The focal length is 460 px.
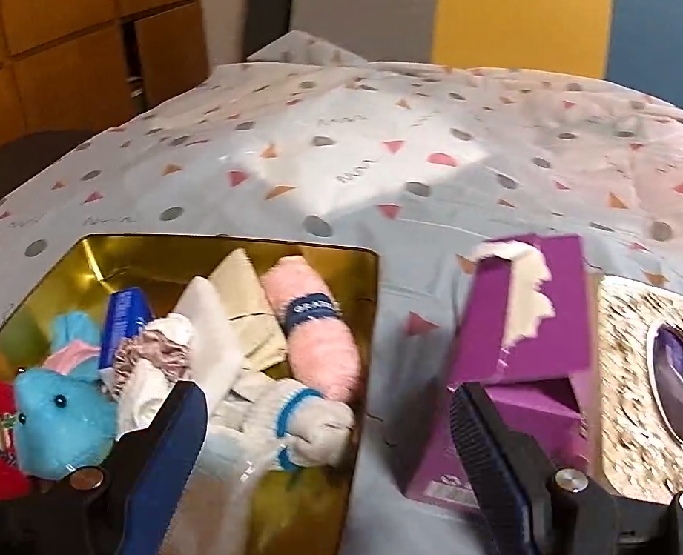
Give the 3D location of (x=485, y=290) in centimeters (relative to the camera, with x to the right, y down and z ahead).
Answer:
(6.9, 0.7, 21.2)

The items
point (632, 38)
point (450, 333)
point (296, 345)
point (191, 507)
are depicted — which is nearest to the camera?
point (191, 507)

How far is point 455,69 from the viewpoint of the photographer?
893 mm

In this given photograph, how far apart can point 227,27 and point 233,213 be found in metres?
1.245

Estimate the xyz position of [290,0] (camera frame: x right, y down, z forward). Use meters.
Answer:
(-0.132, -0.742, 1.052)

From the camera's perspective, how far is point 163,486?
0.080 metres

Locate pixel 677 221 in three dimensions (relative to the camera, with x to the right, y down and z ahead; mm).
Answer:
(441, -70, 475)

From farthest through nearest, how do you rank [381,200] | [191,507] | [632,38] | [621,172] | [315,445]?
[632,38] > [621,172] > [381,200] > [315,445] > [191,507]

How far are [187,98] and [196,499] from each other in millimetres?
885

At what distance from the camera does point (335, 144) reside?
22.46 inches

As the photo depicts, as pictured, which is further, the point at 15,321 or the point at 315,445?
the point at 15,321

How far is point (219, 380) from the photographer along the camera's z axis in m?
0.234

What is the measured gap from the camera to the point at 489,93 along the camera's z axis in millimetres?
821

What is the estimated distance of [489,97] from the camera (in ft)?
2.659

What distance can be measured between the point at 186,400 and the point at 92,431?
17.6 centimetres

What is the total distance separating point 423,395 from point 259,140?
0.429 metres

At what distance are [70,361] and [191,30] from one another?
4.767 feet

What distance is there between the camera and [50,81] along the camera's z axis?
0.928 meters

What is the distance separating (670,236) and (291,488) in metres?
0.530

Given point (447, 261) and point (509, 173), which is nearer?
point (447, 261)

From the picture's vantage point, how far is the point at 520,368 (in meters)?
0.164

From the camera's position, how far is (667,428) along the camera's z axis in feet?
0.551

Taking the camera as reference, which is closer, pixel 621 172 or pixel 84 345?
pixel 84 345
